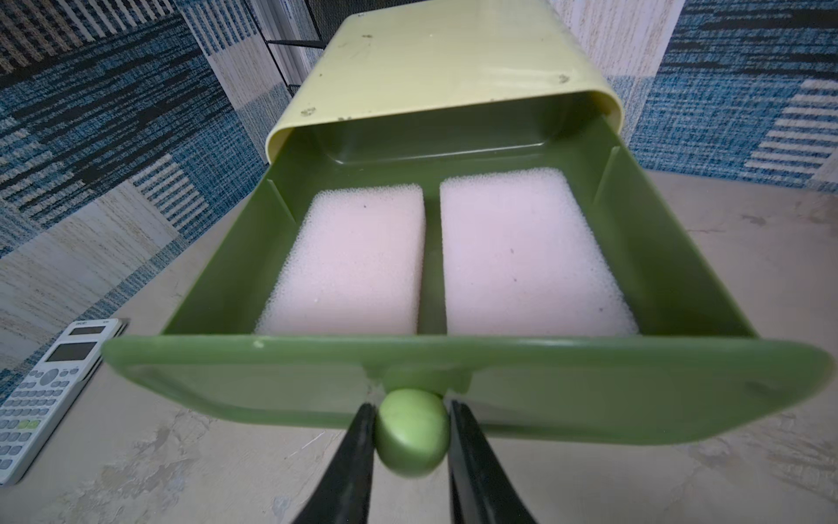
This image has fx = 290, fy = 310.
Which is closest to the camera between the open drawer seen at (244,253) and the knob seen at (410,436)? It looks like the knob is nearer.
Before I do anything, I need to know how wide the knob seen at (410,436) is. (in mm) Maybe 21 millimeters.
